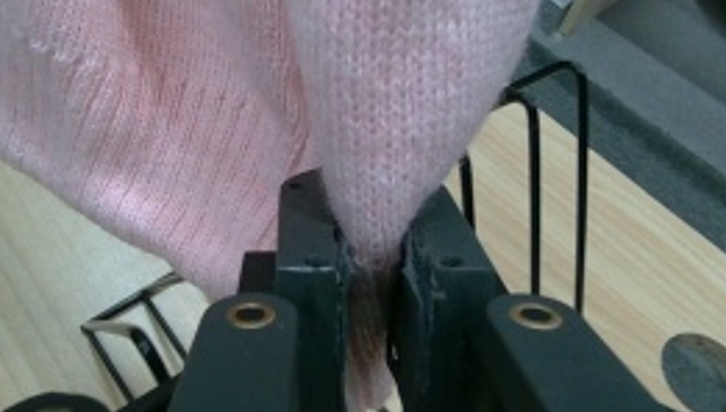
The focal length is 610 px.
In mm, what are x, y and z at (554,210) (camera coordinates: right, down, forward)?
(119, 2, 393)

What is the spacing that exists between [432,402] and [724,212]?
133.0 centimetres

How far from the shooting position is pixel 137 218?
14.4cm

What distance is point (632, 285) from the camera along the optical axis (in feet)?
1.218

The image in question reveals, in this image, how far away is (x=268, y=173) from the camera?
12.8 cm

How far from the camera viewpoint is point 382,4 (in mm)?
73

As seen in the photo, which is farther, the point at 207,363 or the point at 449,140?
the point at 449,140

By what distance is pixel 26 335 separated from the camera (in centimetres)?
28.7

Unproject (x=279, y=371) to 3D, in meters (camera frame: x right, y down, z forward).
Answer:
(-0.009, 0.017, 0.061)

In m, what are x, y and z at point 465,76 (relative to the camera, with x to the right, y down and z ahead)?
(0.013, -0.017, 0.081)

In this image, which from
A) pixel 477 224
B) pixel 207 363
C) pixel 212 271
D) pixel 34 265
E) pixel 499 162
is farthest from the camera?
pixel 499 162

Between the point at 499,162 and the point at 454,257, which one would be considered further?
the point at 499,162

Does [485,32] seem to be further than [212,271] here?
No

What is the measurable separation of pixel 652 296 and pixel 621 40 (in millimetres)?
1279

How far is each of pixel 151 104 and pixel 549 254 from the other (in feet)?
0.959

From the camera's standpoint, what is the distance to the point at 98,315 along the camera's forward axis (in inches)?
11.69

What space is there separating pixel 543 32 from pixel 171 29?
1.460 meters

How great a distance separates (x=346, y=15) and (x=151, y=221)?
0.300 feet

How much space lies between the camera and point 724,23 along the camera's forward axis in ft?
5.197

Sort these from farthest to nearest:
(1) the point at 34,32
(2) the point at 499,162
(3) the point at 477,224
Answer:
(2) the point at 499,162 > (3) the point at 477,224 > (1) the point at 34,32

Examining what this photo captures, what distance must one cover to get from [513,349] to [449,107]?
0.107ft

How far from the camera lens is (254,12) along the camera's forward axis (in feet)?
0.317

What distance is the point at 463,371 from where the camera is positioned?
0.265 feet
